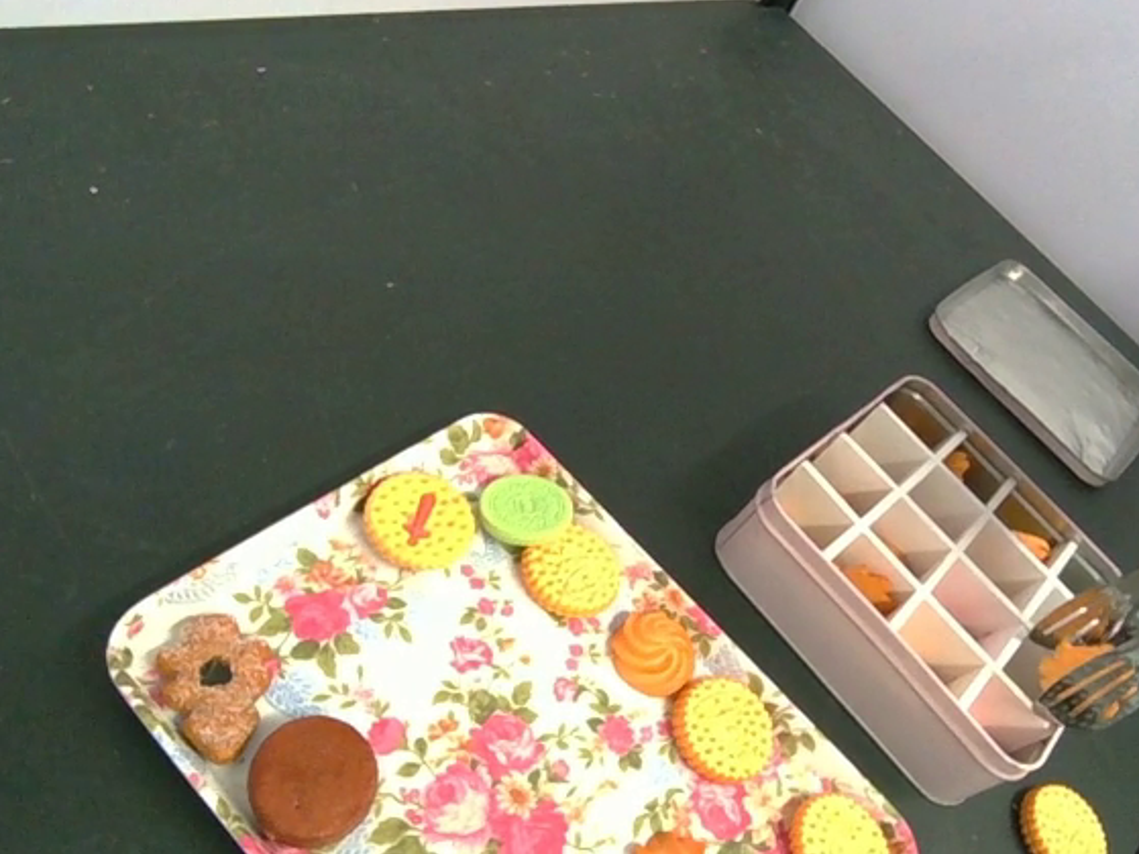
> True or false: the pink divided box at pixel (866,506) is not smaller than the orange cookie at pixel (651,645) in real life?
true
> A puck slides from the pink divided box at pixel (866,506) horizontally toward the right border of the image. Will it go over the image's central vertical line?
no
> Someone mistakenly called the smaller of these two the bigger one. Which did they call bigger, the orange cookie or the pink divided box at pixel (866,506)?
the orange cookie
